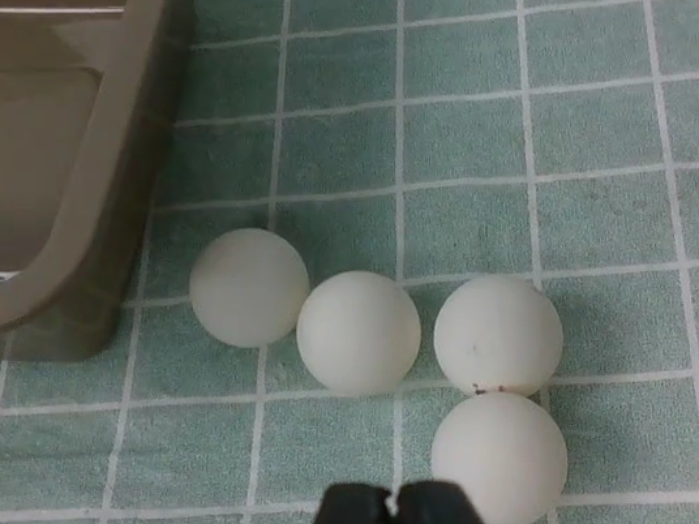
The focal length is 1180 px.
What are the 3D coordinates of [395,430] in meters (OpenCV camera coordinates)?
(0.015, 0.055, 0.387)

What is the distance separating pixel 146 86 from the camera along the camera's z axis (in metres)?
0.366

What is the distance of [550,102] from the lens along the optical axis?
44.4 centimetres

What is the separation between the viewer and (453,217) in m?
0.426

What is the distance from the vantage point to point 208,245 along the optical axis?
402 mm

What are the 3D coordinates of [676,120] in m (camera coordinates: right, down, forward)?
(0.118, -0.051, 0.429)

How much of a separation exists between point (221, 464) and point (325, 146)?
131mm

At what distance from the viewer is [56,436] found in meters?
0.413

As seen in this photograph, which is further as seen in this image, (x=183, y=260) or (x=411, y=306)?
(x=183, y=260)

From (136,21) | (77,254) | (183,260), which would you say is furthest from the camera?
(183,260)

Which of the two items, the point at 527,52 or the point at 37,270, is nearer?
the point at 37,270

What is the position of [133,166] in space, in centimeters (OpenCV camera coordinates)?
(-7.5, -3.4, 41.4)

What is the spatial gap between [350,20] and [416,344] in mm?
162

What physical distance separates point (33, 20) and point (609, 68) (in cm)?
24.8

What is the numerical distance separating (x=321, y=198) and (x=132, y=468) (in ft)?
0.395

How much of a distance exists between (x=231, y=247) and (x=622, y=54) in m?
0.170

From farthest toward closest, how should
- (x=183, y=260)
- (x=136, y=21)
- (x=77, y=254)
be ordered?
1. (x=183, y=260)
2. (x=136, y=21)
3. (x=77, y=254)

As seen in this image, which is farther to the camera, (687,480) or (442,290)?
(442,290)

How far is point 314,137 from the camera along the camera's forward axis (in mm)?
457

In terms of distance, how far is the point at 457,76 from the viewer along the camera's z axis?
45.8cm

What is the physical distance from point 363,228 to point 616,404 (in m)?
0.112

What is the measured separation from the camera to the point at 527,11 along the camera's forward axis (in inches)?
18.45

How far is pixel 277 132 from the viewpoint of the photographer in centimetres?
46.2
